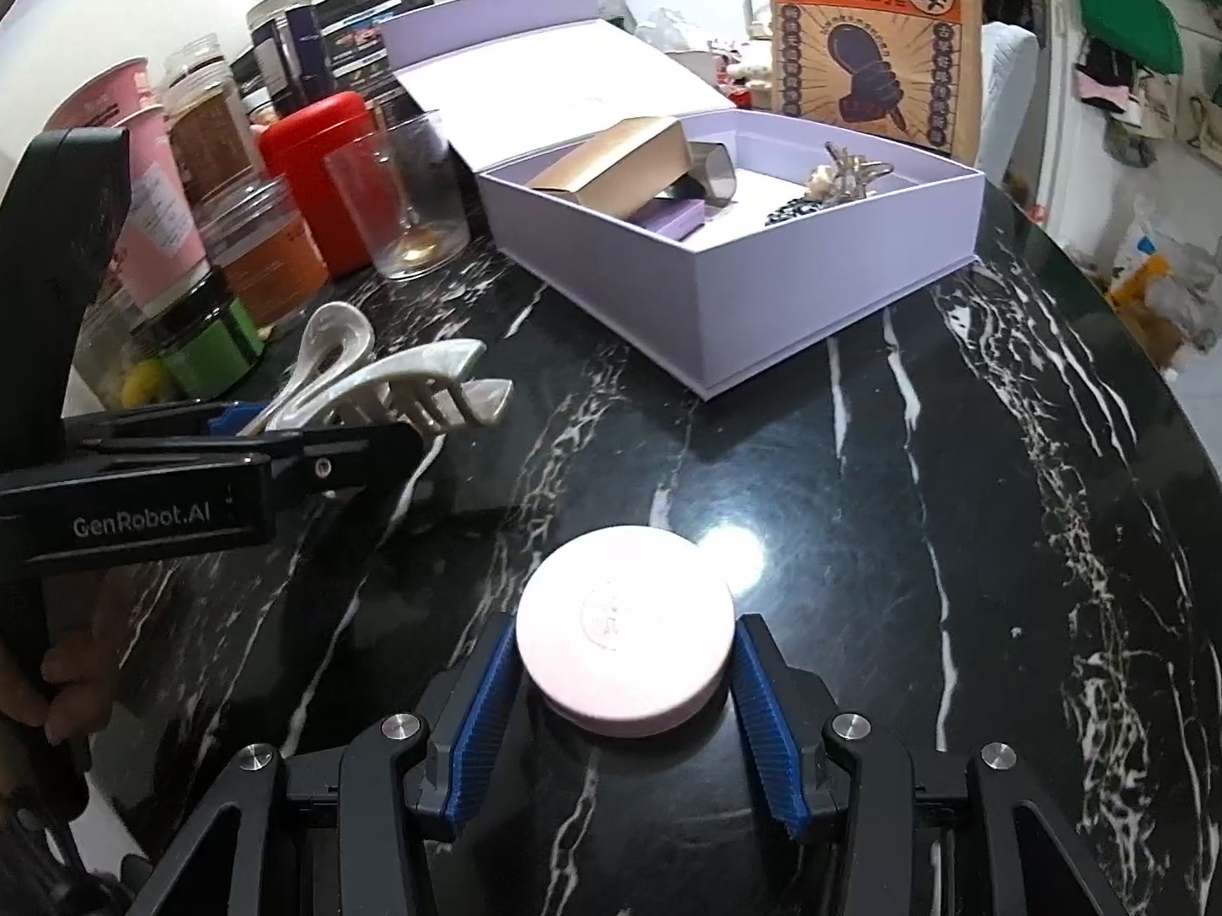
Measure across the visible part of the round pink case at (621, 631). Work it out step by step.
Physical size ≈ 4.9 cm
Endpoints: (515, 615), (732, 648)
Size in pixels = √((732 − 515)² + (648 − 615)²) = 219 px
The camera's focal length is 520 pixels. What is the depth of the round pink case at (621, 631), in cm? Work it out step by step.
Depth = focal length × physical size ÷ size in pixels = 520 × 4.9 ÷ 219 = 11.6 cm
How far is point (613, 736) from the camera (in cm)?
10.7
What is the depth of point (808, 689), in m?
0.090
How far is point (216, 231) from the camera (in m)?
0.241
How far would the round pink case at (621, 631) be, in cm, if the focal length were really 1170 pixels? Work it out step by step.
Depth = focal length × physical size ÷ size in pixels = 1170 × 4.9 ÷ 219 = 26.2 cm
